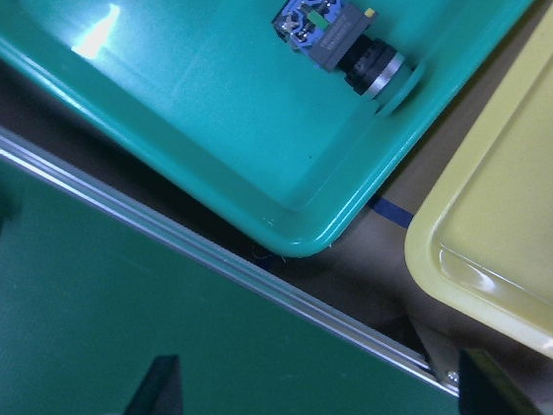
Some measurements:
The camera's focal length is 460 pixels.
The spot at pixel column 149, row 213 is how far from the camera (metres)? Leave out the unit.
0.237

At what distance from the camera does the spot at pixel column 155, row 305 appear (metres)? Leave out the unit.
0.227

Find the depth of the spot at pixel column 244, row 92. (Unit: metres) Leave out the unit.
0.266

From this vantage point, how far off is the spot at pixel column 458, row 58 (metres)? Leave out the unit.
0.236

